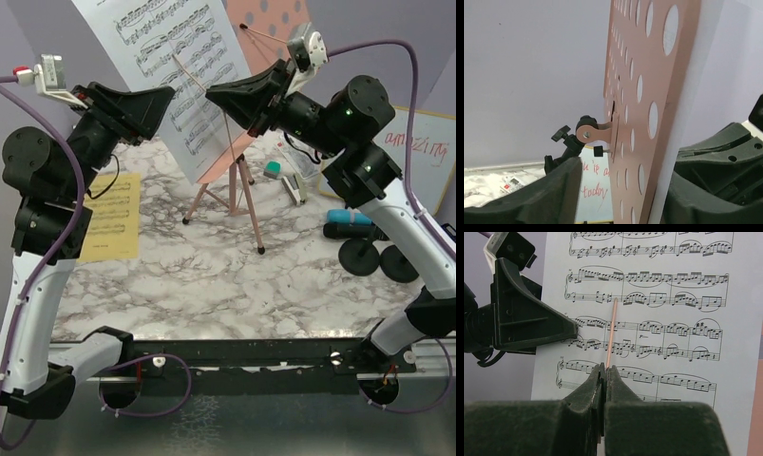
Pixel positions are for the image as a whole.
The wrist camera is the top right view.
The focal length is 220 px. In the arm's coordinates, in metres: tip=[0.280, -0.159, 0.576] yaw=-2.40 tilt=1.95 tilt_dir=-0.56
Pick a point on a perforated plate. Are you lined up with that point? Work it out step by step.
Perforated plate: at (639, 110)
Going straight down, the gripper lands at: (614, 163)
Gap right in the image ≈ -0.010 m (measured parallel to the ground, though from here the point appears right of the landing spot)
Gap up in the image ≈ -0.012 m (measured parallel to the ground, though from here the point appears above the landing spot)
Image right, in the arm's axes = (cos(yaw), sin(yaw)) = (cos(-2.40), sin(-2.40)) = (-0.737, -0.675)
Image up, in the arm's axes = (-sin(yaw), cos(yaw)) = (0.675, -0.737)
Move = gap right × image right + gap up × image up = -0.010 × (-0.737, -0.675) + (-0.012) × (0.675, -0.737) = (-0.001, 0.016) m
Target = tip + move = (0.280, -0.159) + (-0.001, 0.016) = (0.279, -0.143) m
Length of the move = √((-0.001)² + 0.016²) = 0.016 m
Lined up (within 0.02 m)? 0.016 < 0.02, so yes
